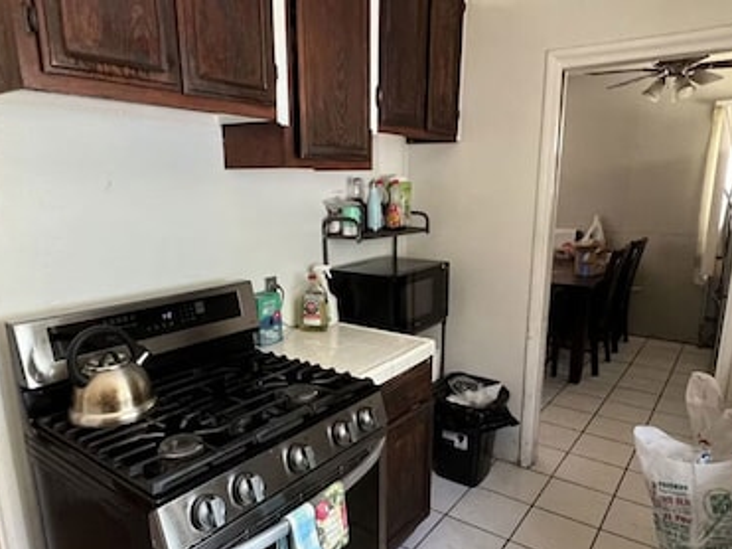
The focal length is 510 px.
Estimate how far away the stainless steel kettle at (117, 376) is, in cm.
125.1
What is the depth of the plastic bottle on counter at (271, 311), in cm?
196.8
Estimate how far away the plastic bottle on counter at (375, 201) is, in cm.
230.5
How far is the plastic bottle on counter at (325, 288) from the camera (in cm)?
217.6
